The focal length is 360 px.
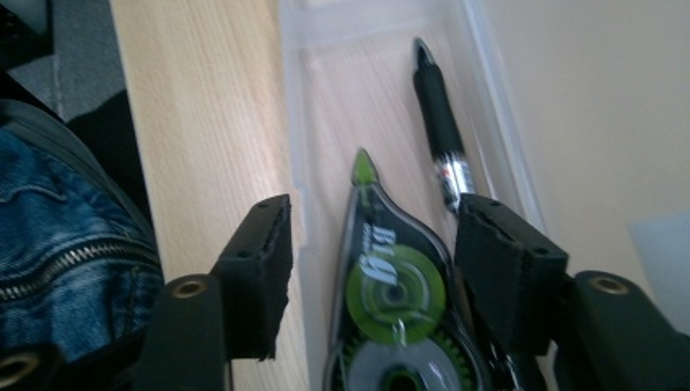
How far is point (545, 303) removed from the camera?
0.224ft

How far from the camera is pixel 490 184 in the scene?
0.133 meters

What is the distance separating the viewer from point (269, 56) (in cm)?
16.4

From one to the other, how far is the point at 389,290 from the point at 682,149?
0.123 meters

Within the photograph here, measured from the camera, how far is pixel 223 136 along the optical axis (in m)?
0.154

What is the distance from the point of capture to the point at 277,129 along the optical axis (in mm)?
152

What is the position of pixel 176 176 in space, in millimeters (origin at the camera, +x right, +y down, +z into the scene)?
(-72, -8, 151)

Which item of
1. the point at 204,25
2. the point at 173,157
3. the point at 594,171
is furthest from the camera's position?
the point at 204,25

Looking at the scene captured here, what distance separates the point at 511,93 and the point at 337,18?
0.278 ft

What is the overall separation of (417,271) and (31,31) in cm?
152.1

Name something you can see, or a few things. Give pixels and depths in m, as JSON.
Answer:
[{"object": "denim sleeve", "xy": [72, 251], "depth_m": 0.158}, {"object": "green-and-black correction tape dispenser", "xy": [394, 285], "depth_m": 0.090}, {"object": "black pen", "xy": [440, 114], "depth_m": 0.132}]

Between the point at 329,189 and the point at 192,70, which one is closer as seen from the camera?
the point at 329,189

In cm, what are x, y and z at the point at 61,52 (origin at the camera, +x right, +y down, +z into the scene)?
(-85.9, -43.1, 106.4)

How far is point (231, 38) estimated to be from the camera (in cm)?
17.0

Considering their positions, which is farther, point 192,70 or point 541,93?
point 192,70

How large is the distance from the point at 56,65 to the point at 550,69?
1.356 metres

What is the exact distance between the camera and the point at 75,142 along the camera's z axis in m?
0.233

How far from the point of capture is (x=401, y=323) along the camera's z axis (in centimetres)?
8.7
